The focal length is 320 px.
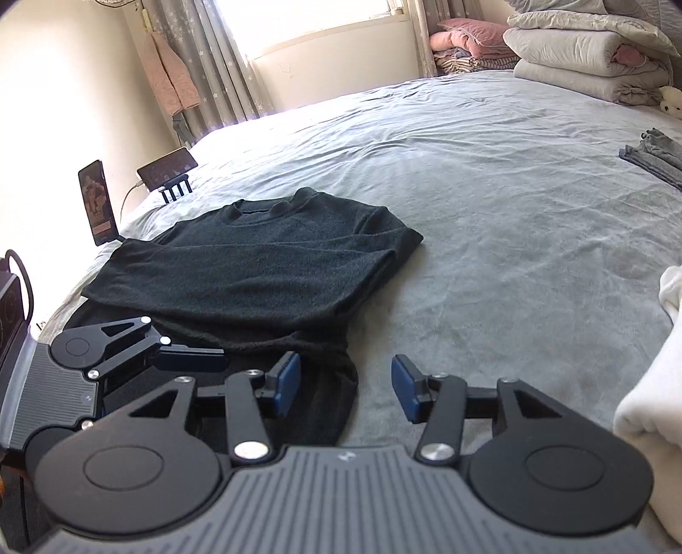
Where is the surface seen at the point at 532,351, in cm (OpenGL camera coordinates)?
(11.8, -4.3, -17.0)

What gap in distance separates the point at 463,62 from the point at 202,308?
6.991ft

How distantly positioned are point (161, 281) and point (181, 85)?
205.2 centimetres

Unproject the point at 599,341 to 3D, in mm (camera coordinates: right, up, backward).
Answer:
(167, -38, -155)

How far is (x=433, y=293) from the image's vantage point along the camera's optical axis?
0.236 meters

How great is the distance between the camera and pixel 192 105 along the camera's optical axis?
174.5cm

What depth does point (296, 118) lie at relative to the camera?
110.3cm

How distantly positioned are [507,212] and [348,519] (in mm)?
321

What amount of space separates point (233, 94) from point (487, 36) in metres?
1.767

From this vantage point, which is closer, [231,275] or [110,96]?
[231,275]

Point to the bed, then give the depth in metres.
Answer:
(490, 179), 0.350 metres

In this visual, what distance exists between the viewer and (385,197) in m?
0.376

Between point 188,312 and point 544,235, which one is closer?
point 544,235

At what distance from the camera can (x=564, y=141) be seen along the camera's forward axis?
0.405m

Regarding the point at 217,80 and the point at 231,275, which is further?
the point at 217,80

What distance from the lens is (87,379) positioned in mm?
139

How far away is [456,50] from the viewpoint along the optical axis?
1.589 meters

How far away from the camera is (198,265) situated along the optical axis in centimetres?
36.5
